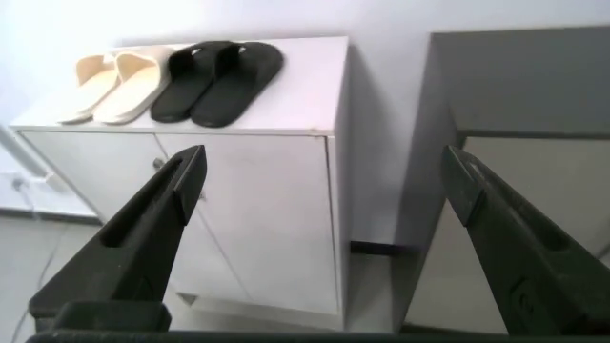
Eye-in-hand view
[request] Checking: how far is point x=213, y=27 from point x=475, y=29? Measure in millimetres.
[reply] 458 millimeters.
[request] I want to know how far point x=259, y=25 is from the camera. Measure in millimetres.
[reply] 555 millimeters.
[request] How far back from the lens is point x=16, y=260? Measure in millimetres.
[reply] 1060 millimeters.
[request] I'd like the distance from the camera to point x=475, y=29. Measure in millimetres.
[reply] 529 millimeters.
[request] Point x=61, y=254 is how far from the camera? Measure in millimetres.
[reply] 1053 millimeters.
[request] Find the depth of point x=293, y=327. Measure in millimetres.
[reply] 879 millimeters.
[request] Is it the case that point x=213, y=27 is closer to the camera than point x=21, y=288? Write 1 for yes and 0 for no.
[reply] 1
